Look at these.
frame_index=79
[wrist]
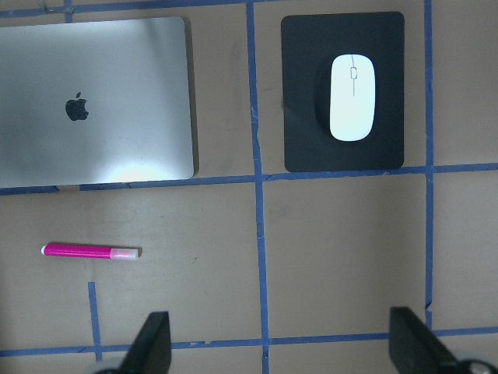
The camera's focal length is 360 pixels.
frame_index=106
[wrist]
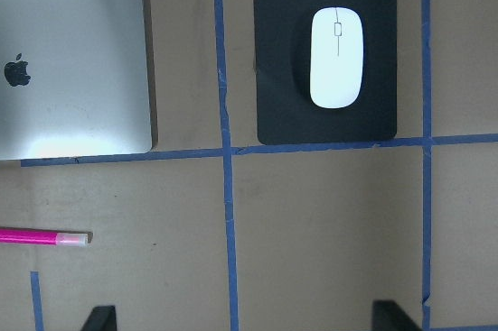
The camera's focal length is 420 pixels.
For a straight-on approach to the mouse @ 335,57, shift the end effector 13 centimeters right and 14 centimeters up.
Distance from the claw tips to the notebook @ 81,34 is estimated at 42 centimeters.
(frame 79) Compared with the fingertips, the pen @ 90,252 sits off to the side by 24 centimeters left.
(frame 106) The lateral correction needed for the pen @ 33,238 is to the left.
